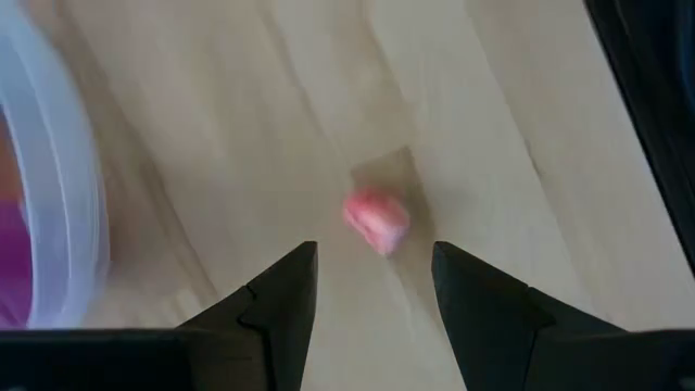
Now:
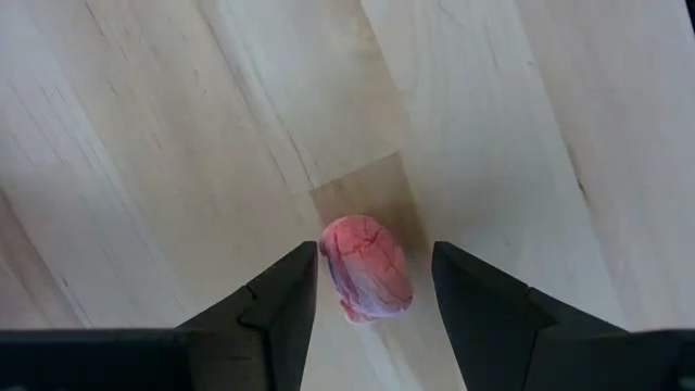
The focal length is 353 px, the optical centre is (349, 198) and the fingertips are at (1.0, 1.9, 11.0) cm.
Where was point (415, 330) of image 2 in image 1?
[420, 264]
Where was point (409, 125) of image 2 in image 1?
[415, 129]
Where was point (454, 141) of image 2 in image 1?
[446, 140]
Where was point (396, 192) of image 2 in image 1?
[408, 173]
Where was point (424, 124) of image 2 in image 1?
[424, 129]
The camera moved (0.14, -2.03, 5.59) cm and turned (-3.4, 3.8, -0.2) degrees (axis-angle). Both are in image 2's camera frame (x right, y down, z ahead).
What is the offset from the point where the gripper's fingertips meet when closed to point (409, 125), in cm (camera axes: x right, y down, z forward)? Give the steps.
Match in image 1: (415, 129)
Lens distortion: small
Without the rotation = (415, 129) rotated by (3.4, -3.8, 0.2) degrees = (392, 108)
Shift in x = 392 - 409 = -17 px
Pixels from centre = 392 - 349 = 43 px
Depth = (focal length * move right - pixels from centre * move ahead) / shift = (353 * 0.14 - 43 * 5.59) / (-17) = (49.42 - 240.37) / (-17) = -190.95 / (-17) = 11.2 cm
Right of the camera = (x - centre x) * depth / focal length = (409 - 349) * 11.2 / 353 = 1.9 cm
Down from the camera = (y - centre y) * depth / focal length = (125 - 198) * 11.2 / 353 = -2.3 cm
Offset = (right, down, depth) - fingertips = (1.9, -2.3, 11.2) - (1.0, 1.9, 11.0) = (0.9, -4.2, 0.2) cm
Between the fingers? no
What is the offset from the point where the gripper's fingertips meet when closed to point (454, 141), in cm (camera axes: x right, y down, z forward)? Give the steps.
Match in image 1: (446, 140)
Lens distortion: small
Without the rotation = (446, 140) rotated by (3.4, -3.8, 0.2) degrees = (422, 120)
Shift in x = 422 - 454 = -32 px
Pixels from centre = 422 - 349 = 73 px
Depth = (focal length * move right - pixels from centre * move ahead) / shift = (353 * 0.14 - 73 * 5.59) / (-32) = (49.42 - 408.07) / (-32) = -358.65 / (-32) = 11.2 cm
Right of the camera = (x - centre x) * depth / focal length = (454 - 349) * 11.2 / 353 = 3.3 cm
Down from the camera = (y - centre y) * depth / focal length = (141 - 198) * 11.2 / 353 = -1.8 cm
Offset = (right, down, depth) - fingertips = (3.3, -1.8, 11.2) - (1.0, 1.9, 11.0) = (2.3, -3.7, 0.2) cm
Between the fingers? no
